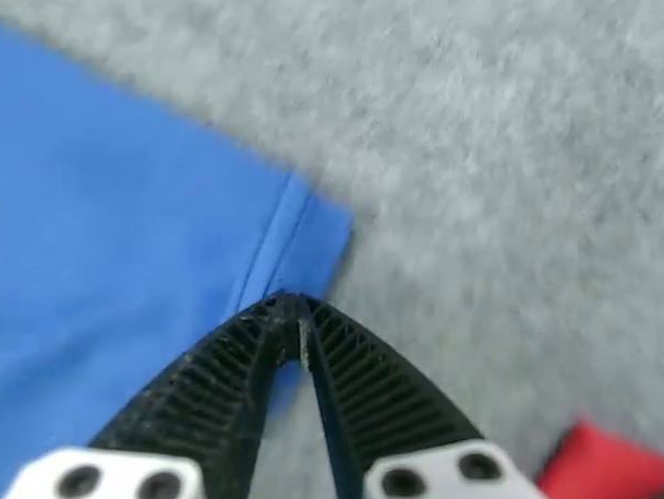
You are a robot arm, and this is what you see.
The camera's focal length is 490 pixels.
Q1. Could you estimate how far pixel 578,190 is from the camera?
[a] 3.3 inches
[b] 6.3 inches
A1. b

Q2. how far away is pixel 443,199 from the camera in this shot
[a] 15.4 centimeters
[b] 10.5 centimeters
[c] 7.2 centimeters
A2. a

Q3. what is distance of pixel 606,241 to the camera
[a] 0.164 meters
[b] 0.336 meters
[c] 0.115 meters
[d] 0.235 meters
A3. a

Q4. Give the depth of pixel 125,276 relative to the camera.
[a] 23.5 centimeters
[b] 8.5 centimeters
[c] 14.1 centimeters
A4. c

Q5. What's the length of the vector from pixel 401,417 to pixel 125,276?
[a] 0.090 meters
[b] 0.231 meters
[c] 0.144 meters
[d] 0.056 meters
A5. a

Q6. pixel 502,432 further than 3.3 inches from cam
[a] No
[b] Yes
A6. b

